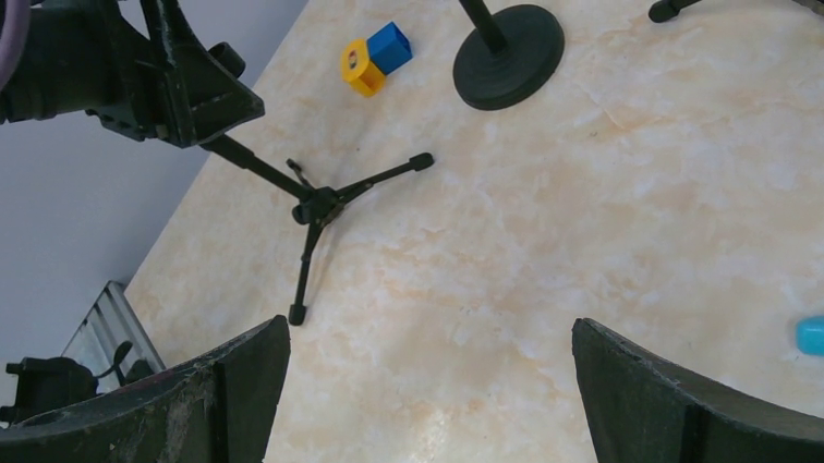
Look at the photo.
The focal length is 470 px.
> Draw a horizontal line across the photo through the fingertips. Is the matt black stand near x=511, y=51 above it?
yes
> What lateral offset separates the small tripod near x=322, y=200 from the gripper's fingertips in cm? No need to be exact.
left by 12
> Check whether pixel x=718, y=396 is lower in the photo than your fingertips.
yes
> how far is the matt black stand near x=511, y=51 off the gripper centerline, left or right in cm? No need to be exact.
right by 7
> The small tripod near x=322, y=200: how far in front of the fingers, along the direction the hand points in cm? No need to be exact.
27
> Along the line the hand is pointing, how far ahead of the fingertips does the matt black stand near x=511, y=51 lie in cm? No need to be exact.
34
